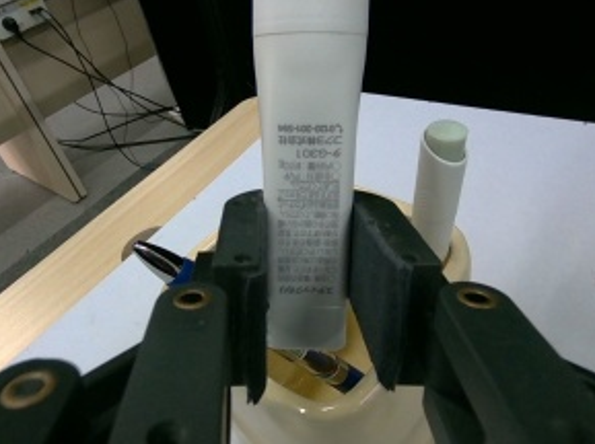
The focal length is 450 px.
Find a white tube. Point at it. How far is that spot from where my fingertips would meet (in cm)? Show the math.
Where the fingertips would meet: pixel (307, 227), depth ≈ 11.4 cm
White tube: pixel (443, 138), depth ≈ 11.5 cm
Ahead = object depth - fingertip depth = 11.5 - 11.4 = 0.1 cm
Right of the fingertips ≈ 3.5 cm
Down from the fingertips ≈ -2.3 cm
Total distance = sqrt(ahead^2 + right^2 + down^2) = sqrt(0.1^2 + 3.5^2 + (-2.3)^2) = 4.2 cm
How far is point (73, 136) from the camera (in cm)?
201.3
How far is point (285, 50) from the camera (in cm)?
8.5
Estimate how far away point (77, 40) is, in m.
1.463
